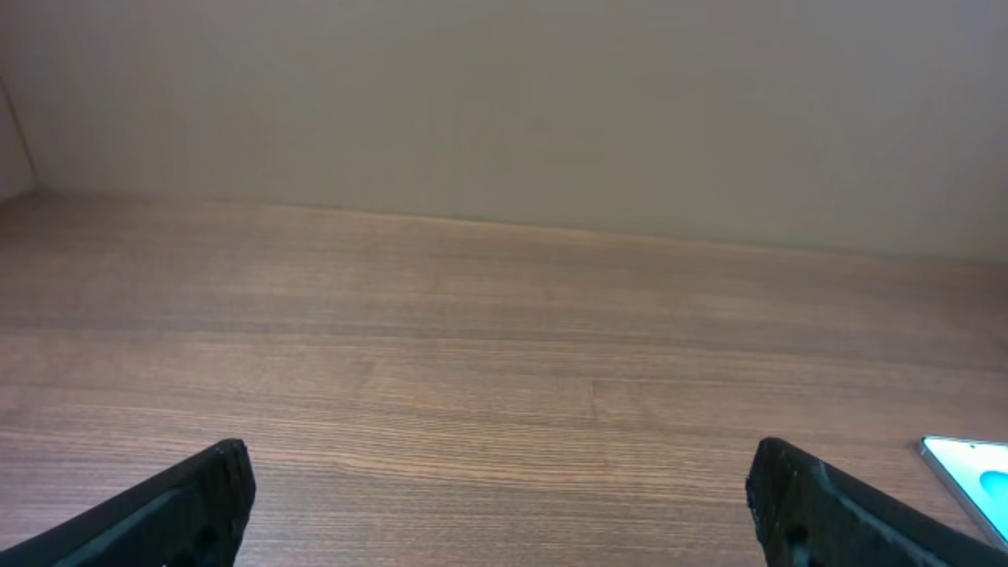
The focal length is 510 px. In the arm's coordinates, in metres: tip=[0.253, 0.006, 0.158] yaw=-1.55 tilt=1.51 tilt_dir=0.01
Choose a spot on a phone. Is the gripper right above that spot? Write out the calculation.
Phone: at (967, 463)
Where the gripper would land: below the picture
Gap right in the picture ~ 0.321 m
Gap up in the picture ~ 0.165 m
Picture right, in the arm's axes = (cos(yaw), sin(yaw)) = (cos(-1.55), sin(-1.55)) = (0.021, -1.000)
Picture up, in the arm's axes = (-sin(yaw), cos(yaw)) = (1.000, 0.021)
Move = gap right * picture right + gap up * picture up = 0.321 * (0.021, -1.000) + 0.165 * (1.000, 0.021) = (0.172, -0.318) m
Target = tip + move = (0.253, 0.006) + (0.172, -0.318) = (0.425, -0.312) m
Distance to move = sqrt(0.172**2 + (-0.318)**2) = 0.362 m
Lined up (within 0.02 m)? 0.362 >= 0.02, so no
